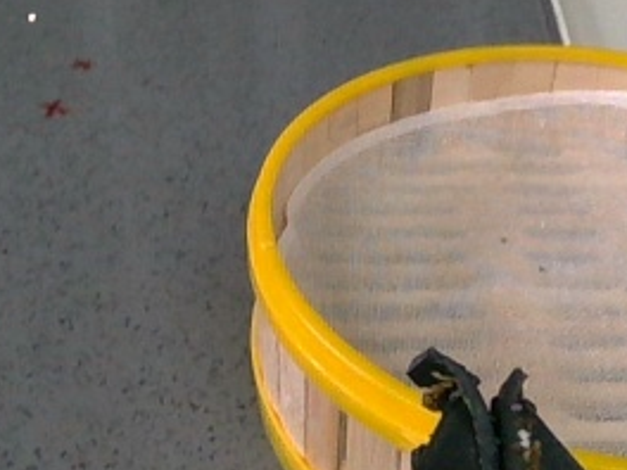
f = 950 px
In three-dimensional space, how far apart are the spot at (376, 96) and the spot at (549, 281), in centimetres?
9.6 centimetres

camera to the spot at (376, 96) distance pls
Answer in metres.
0.354 metres

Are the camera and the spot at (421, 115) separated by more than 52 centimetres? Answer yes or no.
no

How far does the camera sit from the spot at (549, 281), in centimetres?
31.4 centimetres

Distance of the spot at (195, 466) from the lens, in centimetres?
28.8 centimetres

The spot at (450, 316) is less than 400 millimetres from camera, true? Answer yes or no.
yes

